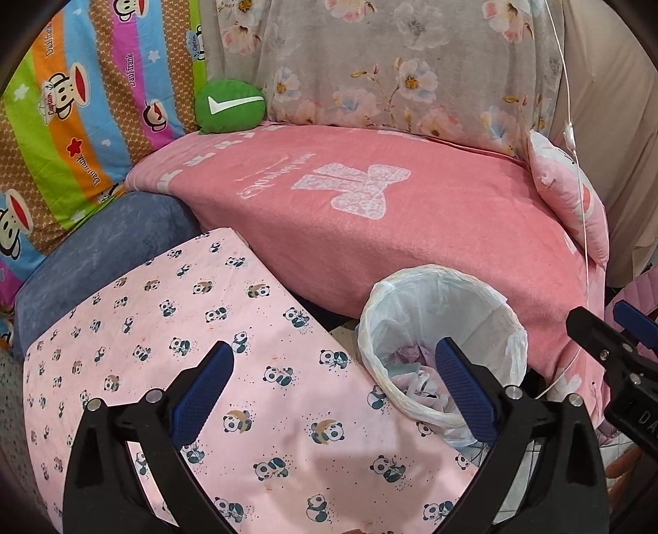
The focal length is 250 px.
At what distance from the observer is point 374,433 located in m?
0.225

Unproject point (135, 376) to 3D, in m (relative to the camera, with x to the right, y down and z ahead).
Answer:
(-0.277, 0.150, 0.246)

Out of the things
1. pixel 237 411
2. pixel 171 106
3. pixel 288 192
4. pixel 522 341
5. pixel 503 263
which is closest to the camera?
pixel 237 411

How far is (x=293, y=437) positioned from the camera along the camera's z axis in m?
0.222

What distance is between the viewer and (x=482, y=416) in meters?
0.064

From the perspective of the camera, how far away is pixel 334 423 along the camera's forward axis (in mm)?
234

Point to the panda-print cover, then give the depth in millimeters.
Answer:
[173, 341], 296 millimeters

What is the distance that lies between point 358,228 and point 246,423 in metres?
0.340

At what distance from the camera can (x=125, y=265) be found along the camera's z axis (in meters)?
0.509

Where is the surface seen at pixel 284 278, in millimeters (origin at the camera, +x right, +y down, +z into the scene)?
(-117, 22, 579)

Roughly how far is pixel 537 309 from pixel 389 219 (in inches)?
12.38

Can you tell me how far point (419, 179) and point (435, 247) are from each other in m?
0.256

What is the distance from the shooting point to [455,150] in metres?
0.750

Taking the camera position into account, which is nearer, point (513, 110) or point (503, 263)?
point (503, 263)

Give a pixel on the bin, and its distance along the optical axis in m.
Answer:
[442,329], 0.441 m

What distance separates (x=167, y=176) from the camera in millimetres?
637

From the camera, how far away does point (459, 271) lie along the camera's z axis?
375 millimetres

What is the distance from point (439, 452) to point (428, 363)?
0.264 m

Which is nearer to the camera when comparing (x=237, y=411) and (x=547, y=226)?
(x=237, y=411)
